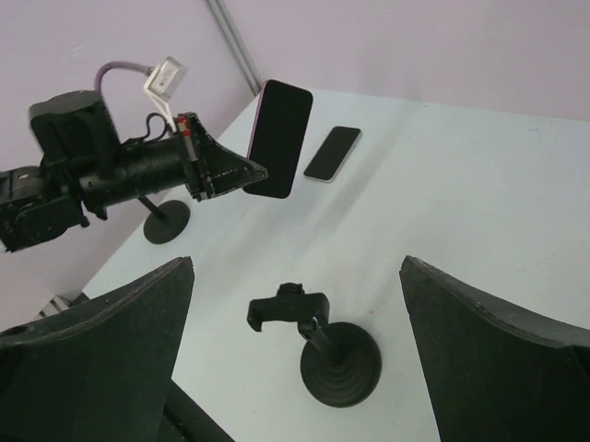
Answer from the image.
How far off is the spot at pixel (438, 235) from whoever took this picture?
0.558 m

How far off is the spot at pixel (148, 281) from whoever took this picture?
0.113 m

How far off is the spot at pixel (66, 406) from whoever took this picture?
0.070 m

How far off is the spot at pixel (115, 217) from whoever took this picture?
0.839 m

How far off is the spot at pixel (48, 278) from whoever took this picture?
0.767 m

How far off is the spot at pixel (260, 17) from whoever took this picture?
0.831 m

